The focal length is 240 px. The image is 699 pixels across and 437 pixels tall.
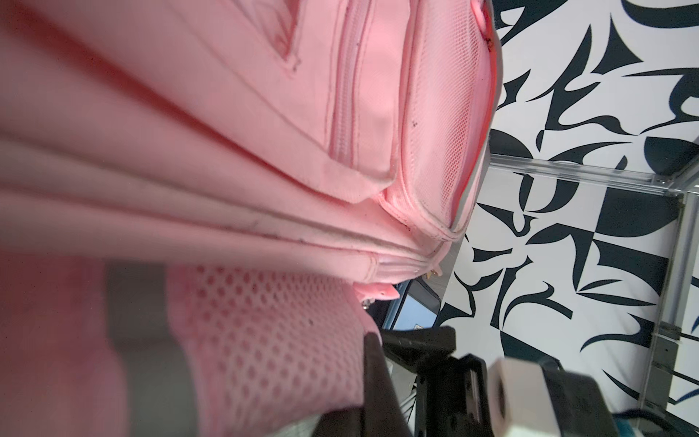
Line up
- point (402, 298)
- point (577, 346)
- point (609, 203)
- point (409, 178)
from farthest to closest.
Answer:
1. point (609, 203)
2. point (577, 346)
3. point (402, 298)
4. point (409, 178)

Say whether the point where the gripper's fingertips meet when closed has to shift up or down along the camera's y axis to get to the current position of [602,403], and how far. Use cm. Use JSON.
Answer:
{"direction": "down", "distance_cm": 3.4}

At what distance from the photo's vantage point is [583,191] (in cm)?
69.7

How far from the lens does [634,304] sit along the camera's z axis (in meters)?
0.58

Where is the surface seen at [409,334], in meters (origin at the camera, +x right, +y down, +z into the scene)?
(0.046, 0.105, 0.218)

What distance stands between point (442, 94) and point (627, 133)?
2.286ft

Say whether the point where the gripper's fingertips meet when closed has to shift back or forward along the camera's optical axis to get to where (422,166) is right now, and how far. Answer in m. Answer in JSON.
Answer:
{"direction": "forward", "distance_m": 0.048}

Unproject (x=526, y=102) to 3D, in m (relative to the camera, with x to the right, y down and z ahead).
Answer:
(0.407, -0.241, 0.591)

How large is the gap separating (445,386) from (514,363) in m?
0.10

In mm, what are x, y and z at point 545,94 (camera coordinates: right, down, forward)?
(424, -242, 551)

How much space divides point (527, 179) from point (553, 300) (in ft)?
1.12

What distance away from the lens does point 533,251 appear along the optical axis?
70.8 cm

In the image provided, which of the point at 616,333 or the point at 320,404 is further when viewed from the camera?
the point at 616,333

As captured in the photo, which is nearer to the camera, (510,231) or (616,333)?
(616,333)

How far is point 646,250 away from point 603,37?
50.4cm

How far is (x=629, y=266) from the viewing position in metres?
0.60

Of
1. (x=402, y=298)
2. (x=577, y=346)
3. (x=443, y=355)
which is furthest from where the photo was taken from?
(x=577, y=346)

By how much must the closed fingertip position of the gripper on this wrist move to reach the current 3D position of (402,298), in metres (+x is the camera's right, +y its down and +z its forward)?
(0.064, 0.067, 0.249)

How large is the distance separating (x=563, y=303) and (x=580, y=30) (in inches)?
23.09

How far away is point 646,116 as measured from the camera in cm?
50.1

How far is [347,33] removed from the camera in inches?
3.07

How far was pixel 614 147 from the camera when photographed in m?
0.60

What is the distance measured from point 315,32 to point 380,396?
9.4cm

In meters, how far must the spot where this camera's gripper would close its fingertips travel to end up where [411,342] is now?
0.14

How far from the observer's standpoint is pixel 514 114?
63.9 centimetres

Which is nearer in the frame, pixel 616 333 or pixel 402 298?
pixel 402 298

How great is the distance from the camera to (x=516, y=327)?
0.67m
